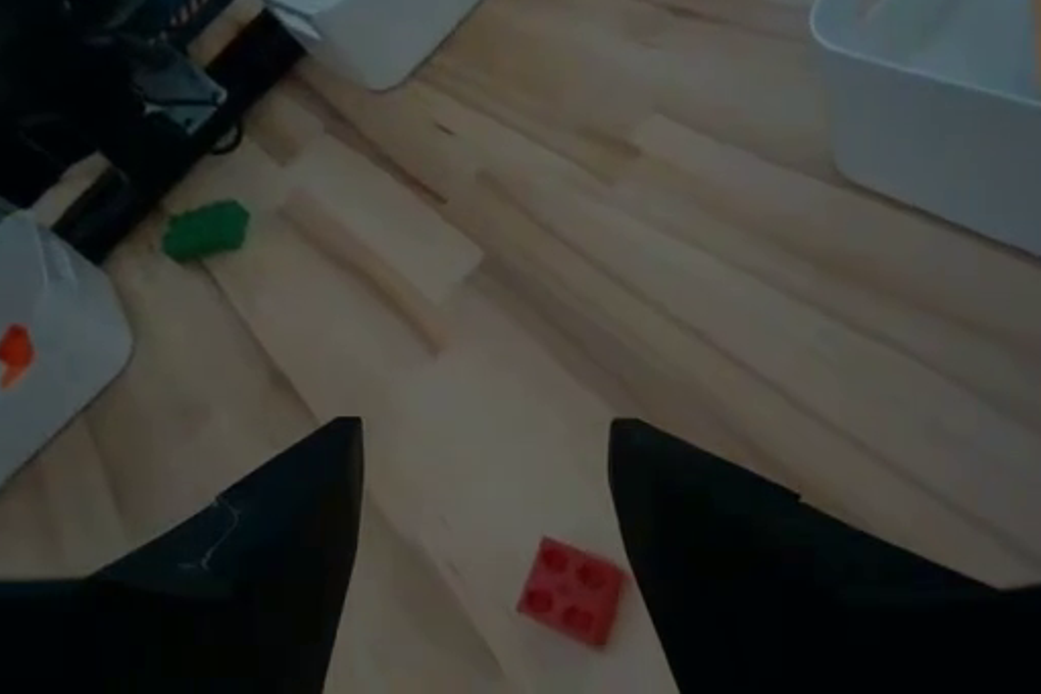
Width across the small red brick, please. Answer: 35 millimetres
What is the distance between the camera and the small red brick? Answer: 254 millimetres
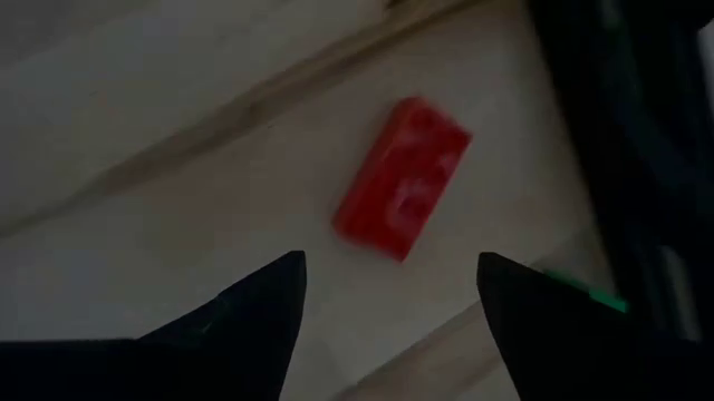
Width across the red brick, please. Answer: 37 millimetres
What is the distance between the camera and the red brick? Answer: 151 millimetres
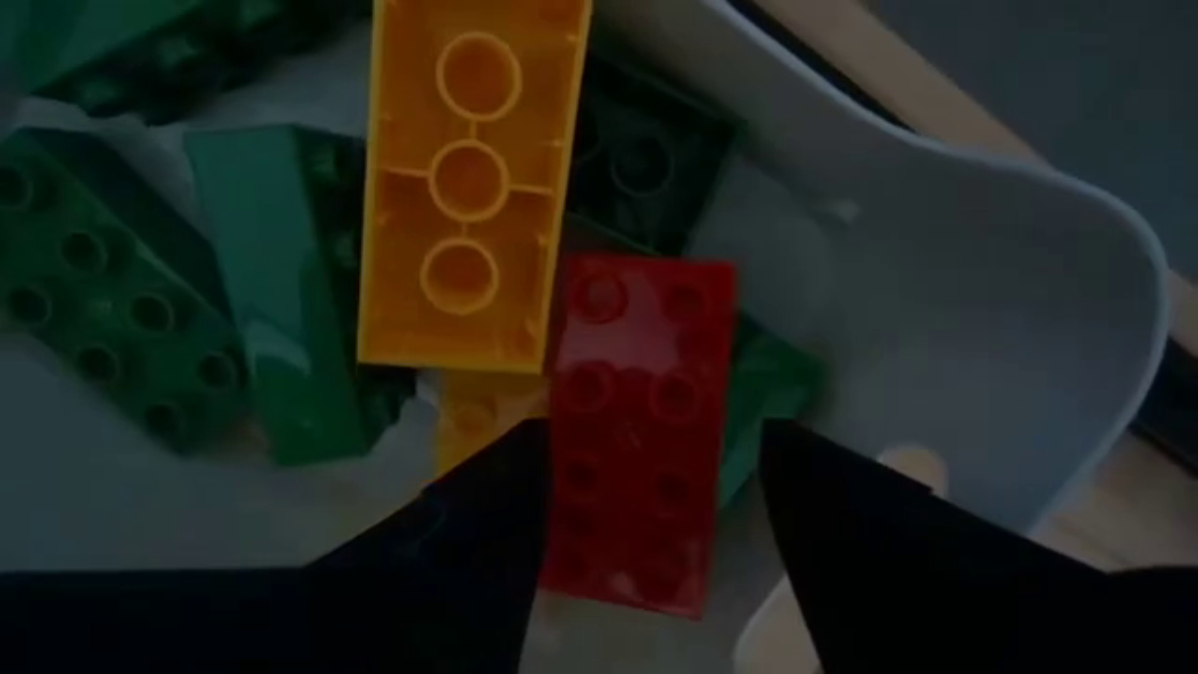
Width across the red eight-stud brick at column 635, row 339, please. Answer: 30 millimetres
What is the distance between the camera and the long orange brick at column 467, row 171? Answer: 98 millimetres
